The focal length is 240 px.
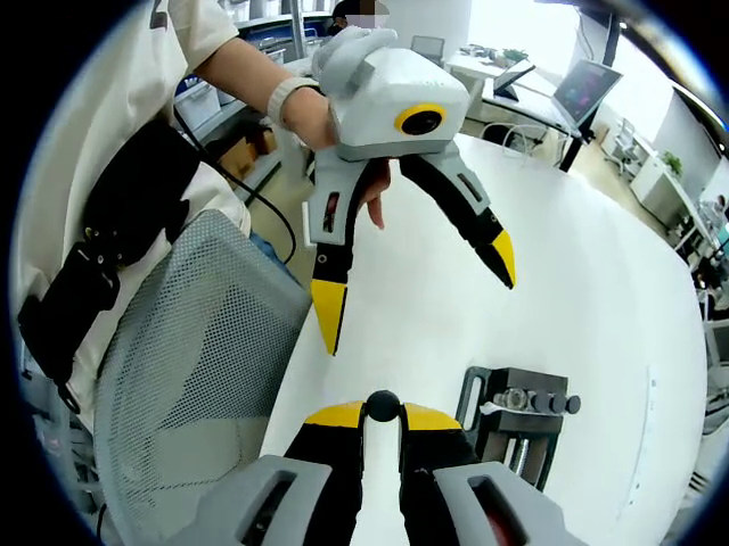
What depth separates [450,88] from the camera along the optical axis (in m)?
0.089

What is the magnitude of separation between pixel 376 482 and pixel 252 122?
206.7 cm

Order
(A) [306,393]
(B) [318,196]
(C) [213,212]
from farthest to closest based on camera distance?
(A) [306,393] > (C) [213,212] > (B) [318,196]

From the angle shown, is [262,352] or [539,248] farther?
[539,248]

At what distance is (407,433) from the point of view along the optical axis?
80 millimetres

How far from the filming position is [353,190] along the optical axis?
14.5 centimetres

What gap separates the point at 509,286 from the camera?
18.7cm

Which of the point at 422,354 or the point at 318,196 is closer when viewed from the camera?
the point at 318,196

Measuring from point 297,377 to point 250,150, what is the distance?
1.738m

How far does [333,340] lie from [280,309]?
0.138 metres

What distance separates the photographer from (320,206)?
14.1 cm

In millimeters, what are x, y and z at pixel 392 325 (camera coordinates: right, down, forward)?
(17, 40, 262)

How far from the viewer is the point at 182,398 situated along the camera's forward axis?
0.175m

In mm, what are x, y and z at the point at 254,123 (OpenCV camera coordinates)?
(-923, -1251, 1328)

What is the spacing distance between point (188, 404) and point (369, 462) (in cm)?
20.4

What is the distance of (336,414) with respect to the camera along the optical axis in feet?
0.290

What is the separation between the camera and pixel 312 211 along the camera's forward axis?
14.1 cm

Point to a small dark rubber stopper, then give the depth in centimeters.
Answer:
[383,405], 12.0 centimeters
